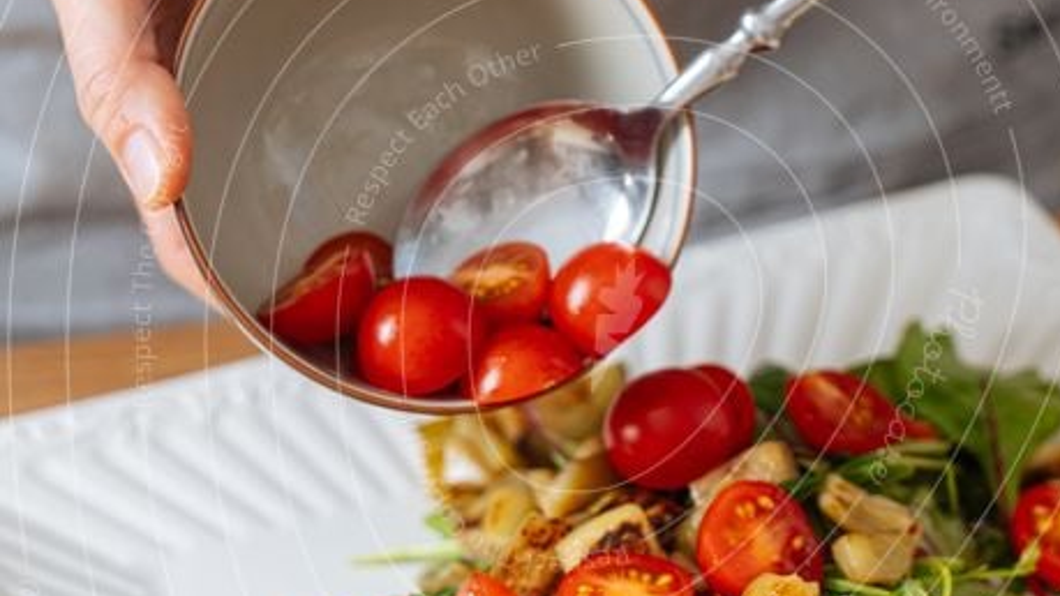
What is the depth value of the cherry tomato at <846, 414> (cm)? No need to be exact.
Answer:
72 centimeters or so.
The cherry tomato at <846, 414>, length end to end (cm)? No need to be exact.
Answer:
That's around 3 centimeters.
